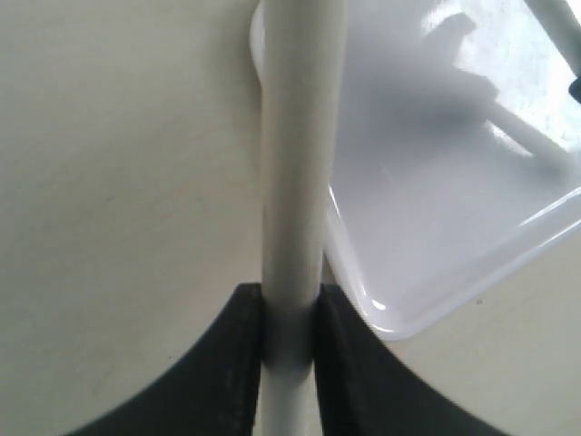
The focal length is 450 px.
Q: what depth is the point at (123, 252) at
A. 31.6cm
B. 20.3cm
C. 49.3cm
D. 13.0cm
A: B
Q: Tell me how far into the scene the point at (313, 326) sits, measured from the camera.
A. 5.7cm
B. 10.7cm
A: B
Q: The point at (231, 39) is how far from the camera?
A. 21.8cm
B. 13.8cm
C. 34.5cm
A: A
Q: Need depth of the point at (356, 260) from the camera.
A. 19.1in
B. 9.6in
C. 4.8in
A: B
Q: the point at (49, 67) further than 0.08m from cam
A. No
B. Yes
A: B
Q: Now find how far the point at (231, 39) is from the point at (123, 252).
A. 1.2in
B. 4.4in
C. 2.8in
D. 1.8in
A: B
